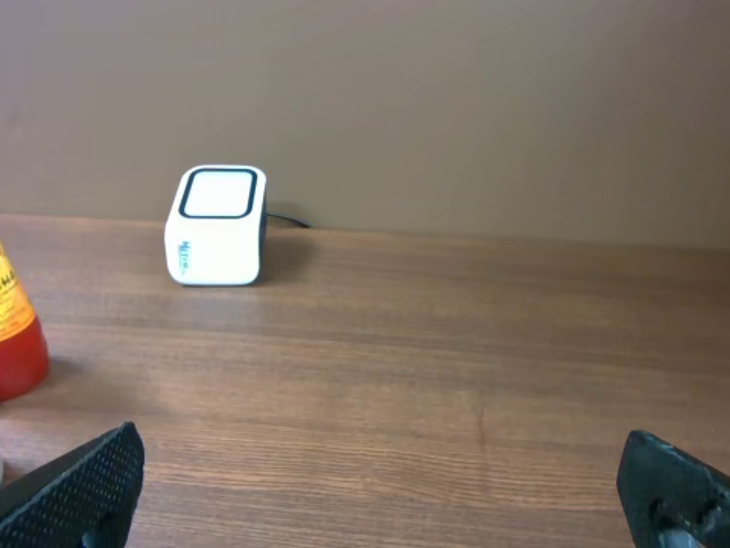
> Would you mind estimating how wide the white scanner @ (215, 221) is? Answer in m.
Just about 0.094 m.
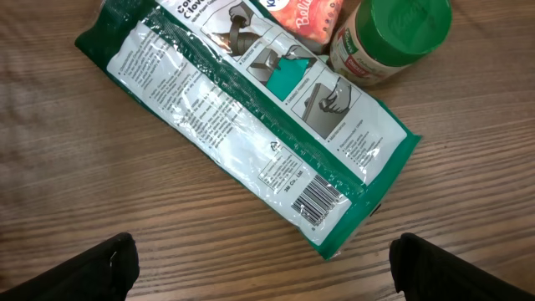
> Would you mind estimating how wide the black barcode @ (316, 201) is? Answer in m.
Just about 0.036 m.
